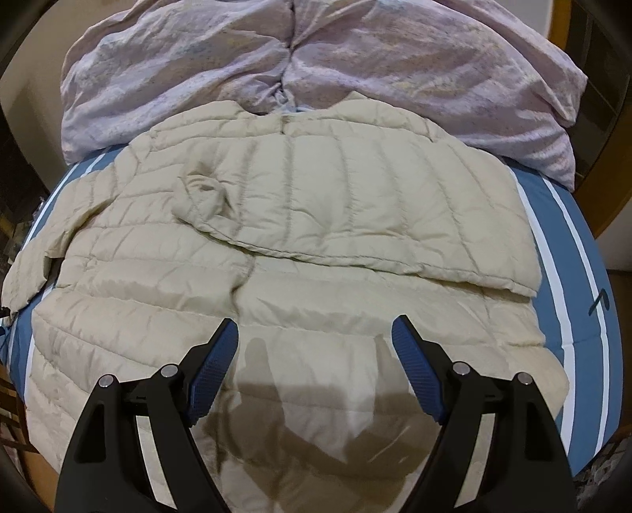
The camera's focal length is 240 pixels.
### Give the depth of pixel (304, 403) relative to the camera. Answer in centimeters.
About 11.5 centimeters

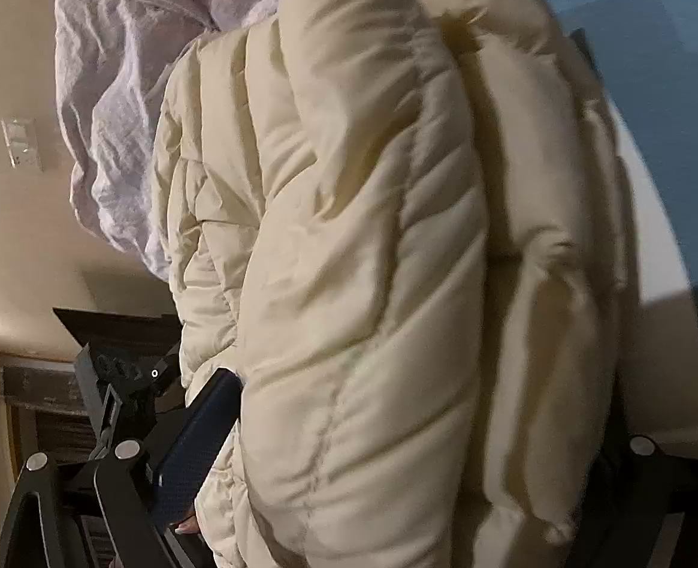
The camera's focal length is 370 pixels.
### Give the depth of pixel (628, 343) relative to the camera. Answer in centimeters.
About 8.3 centimeters

